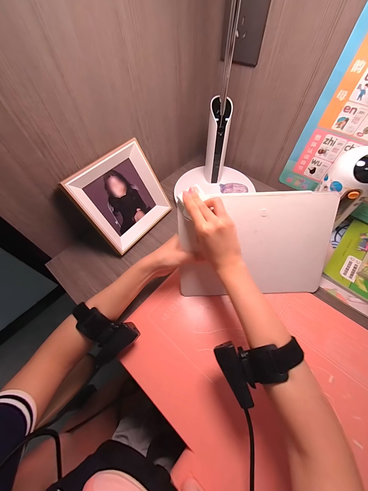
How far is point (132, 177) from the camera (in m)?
0.405
